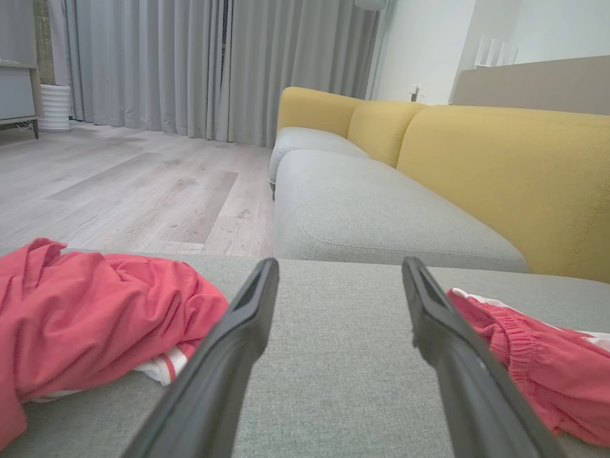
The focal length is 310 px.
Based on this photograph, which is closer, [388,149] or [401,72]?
[388,149]

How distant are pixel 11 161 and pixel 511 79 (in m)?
2.564

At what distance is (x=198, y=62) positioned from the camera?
10.459ft

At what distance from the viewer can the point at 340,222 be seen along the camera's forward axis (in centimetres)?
64.4

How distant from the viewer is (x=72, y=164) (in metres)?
1.913

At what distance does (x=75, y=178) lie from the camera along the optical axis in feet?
5.569

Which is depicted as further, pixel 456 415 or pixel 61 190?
pixel 61 190

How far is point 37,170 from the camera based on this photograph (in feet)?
5.677

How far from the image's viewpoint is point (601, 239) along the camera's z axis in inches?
23.42

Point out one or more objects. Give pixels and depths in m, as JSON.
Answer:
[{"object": "pale wooden floor", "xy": [89, 184], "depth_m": 1.643}, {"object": "yellow backrest", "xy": [541, 179], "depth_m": 0.708}]

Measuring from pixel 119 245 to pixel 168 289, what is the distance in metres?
1.026

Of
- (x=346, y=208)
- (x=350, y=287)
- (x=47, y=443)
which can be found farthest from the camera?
(x=346, y=208)

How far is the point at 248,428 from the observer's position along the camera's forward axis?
0.186m

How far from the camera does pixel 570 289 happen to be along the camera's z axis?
17.53 inches

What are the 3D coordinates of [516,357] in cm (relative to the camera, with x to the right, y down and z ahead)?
(14.6, 8.9, 19.4)

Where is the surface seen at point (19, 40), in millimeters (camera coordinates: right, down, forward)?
(-2146, -1420, 2477)

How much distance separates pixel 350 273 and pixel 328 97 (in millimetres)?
2535

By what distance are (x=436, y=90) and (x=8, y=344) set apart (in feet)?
7.089
